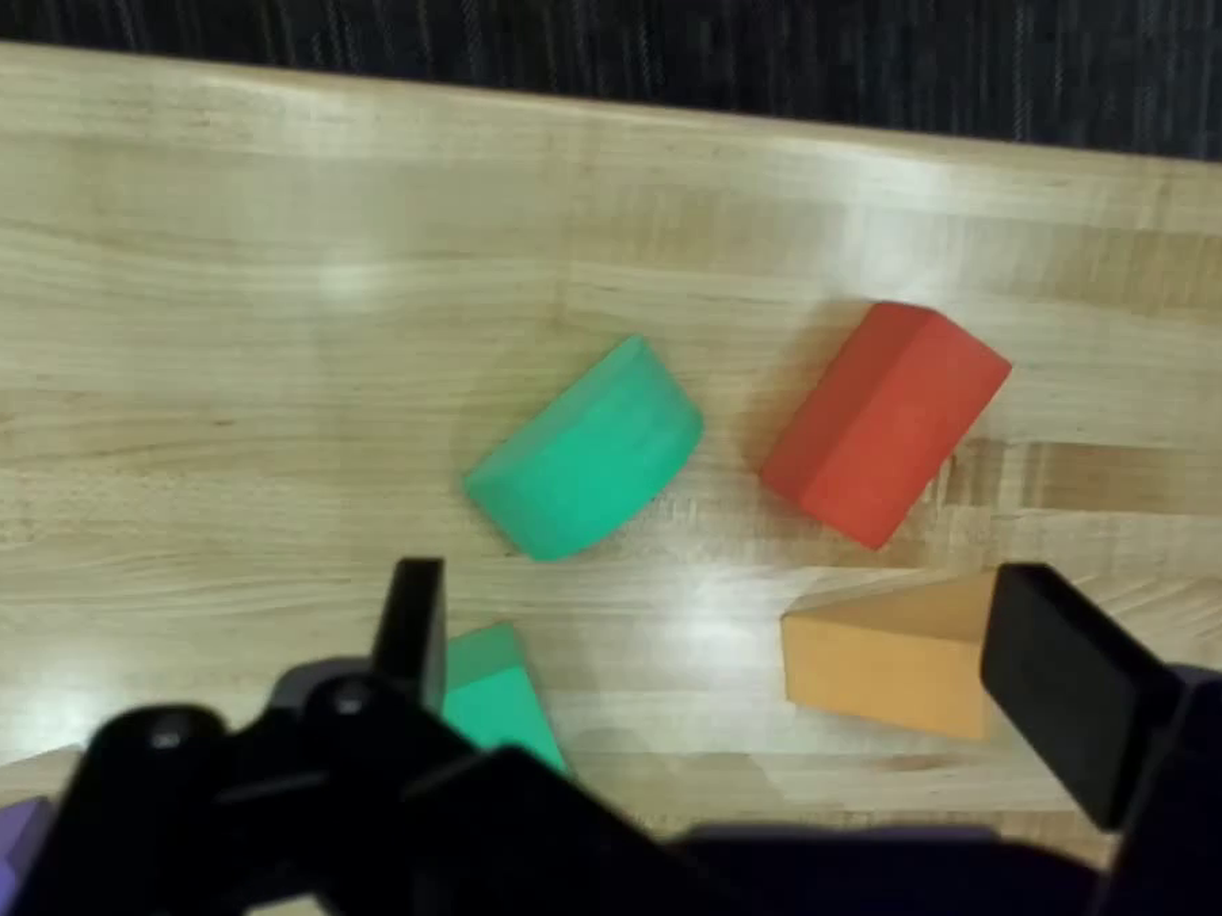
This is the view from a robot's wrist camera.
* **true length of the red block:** 3 in
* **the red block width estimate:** 2 in
